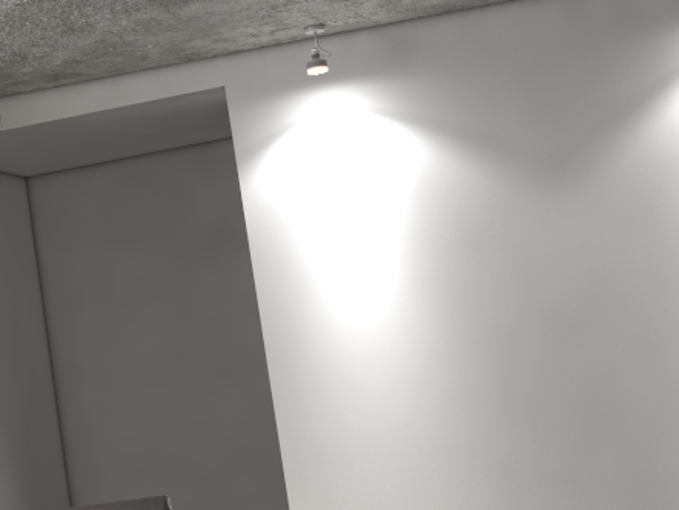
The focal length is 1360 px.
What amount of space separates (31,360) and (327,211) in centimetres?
198

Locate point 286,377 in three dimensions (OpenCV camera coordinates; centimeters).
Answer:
(-19, 44, 496)

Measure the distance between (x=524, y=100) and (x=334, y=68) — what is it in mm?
697

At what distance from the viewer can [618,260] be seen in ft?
15.8

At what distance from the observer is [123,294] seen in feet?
21.2

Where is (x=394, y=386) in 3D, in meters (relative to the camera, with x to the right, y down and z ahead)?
(0.19, 0.47, 4.91)

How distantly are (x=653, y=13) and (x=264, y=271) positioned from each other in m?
1.66

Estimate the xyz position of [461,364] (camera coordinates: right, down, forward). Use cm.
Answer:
(43, 39, 488)

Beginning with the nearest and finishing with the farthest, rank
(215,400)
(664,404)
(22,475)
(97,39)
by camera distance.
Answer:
(97,39) → (664,404) → (22,475) → (215,400)

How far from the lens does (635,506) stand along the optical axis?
189 inches

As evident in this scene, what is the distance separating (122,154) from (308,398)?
191 cm

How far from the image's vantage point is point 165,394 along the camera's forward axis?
6.41 metres

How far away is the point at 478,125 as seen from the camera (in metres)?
4.89

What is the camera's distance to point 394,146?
4.93 m

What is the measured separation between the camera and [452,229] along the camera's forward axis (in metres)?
4.90

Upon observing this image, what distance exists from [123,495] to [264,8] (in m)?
2.92

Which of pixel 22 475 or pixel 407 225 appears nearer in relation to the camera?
pixel 407 225

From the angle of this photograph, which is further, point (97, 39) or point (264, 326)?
point (264, 326)

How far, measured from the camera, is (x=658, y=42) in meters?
4.82

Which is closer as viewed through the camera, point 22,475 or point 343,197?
point 343,197

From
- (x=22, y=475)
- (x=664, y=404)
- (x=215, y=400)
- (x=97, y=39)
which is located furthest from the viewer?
(x=215, y=400)

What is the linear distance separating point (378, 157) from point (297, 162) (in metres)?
0.30

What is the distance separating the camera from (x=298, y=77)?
4.98 m
